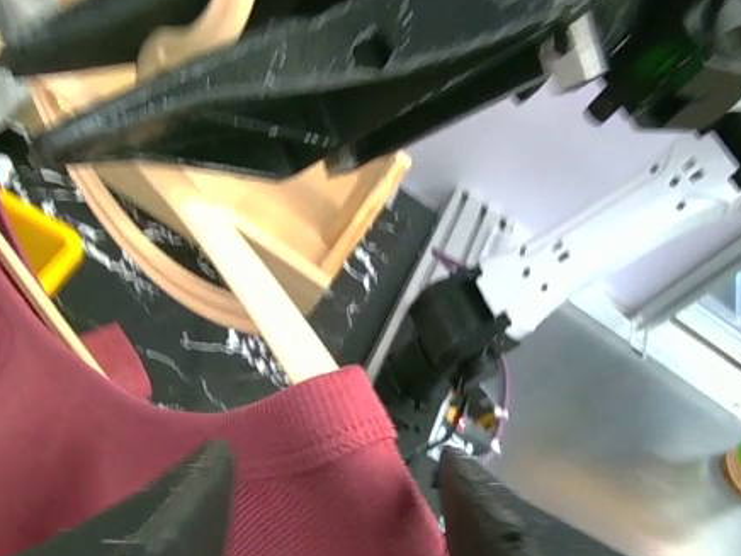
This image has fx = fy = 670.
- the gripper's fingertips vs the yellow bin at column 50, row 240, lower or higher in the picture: Lower.
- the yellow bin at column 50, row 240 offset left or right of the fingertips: 22.8 centimeters left.
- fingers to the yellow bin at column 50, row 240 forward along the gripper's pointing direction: 31.9 centimeters.
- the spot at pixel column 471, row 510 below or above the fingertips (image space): Below.
